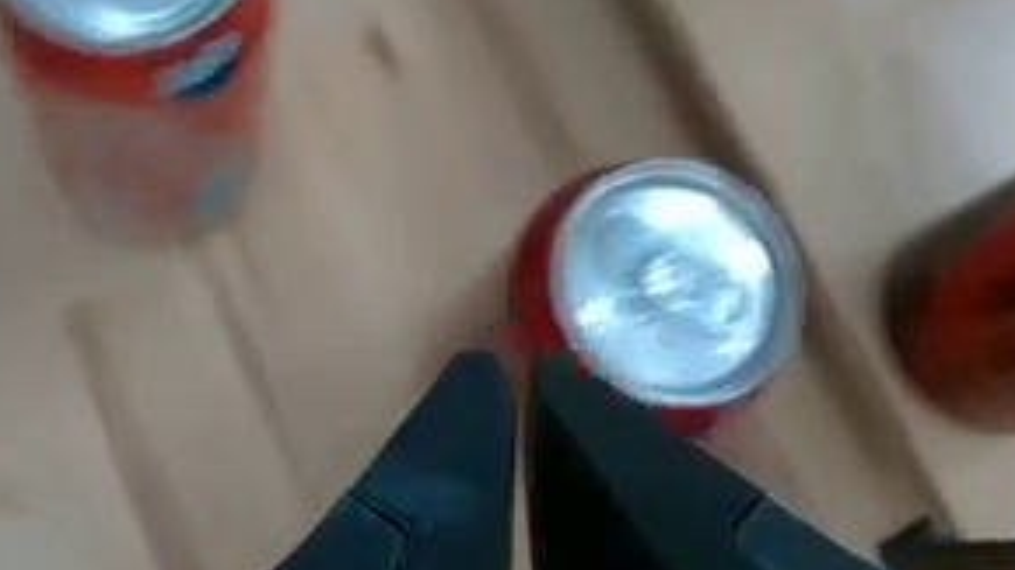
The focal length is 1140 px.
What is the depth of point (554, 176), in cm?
38.2
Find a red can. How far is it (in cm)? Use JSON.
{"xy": [666, 285], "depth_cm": 24.3}
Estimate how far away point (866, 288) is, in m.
0.336
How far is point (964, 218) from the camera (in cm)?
30.2
